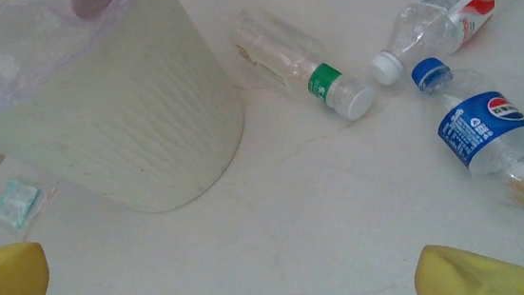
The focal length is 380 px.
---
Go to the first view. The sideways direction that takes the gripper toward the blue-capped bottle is right.
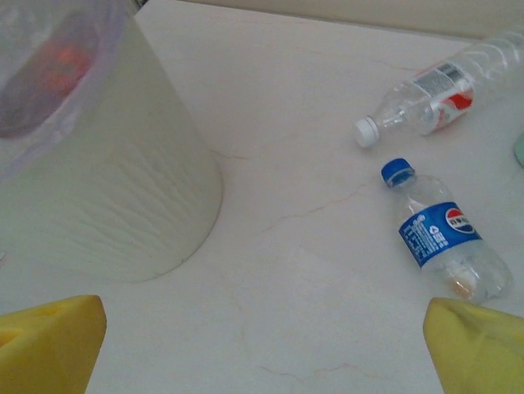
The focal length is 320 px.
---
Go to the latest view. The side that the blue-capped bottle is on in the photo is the right.
